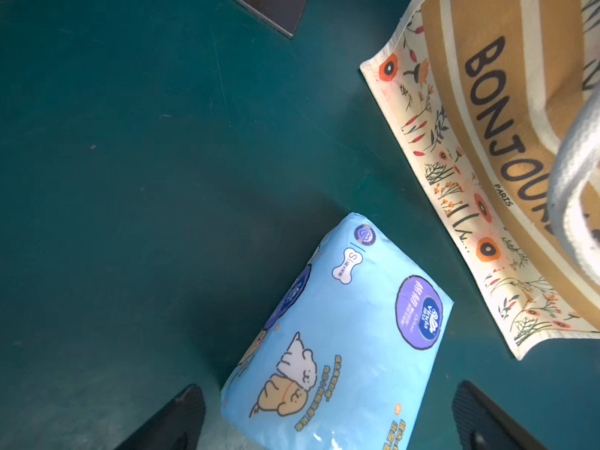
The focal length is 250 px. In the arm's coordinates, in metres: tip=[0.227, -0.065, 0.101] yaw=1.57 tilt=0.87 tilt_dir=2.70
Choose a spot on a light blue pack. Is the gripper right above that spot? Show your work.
Light blue pack: pixel (325, 385)
Going straight down, the gripper lands at: (299, 362)
Offset right in the picture ≈ 0.013 m
Offset up in the picture ≈ -0.011 m
Picture right, in the arm's axes = (cos(yaw), sin(yaw)) = (cos(1.57), sin(1.57)) = (0.001, 1.000)
Picture up, in the arm's axes = (-sin(yaw), cos(yaw)) = (-1.000, 0.001)
Move = offset right · picture right + offset up · picture up = 0.013 · (0.001, 1.000) + (-0.011) · (-1.000, 0.001) = (0.011, 0.013) m
Goal = tip + move = (0.227, -0.065) + (0.011, 0.013) = (0.238, -0.052) m
Length of the move = √(0.011² + 0.013²) = 0.017 m
Lined up (within 0.02 m)? 0.017 < 0.02, so yes
